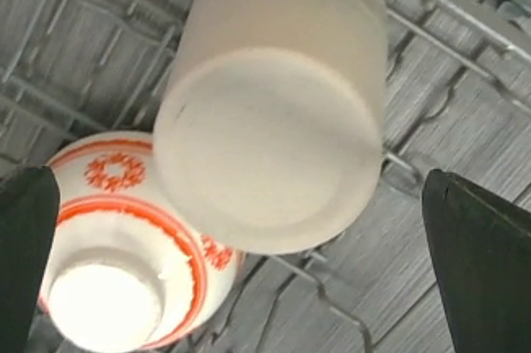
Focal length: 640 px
Q: Taking leftward in the camera view as positive, is the sideways position of the cup minus that of the gripper negative or positive?
[A] positive [B] negative
A: A
Q: If every pixel's y were replaced by height minus y, which side would the cup land on, left or right?
[A] left [B] right
A: A
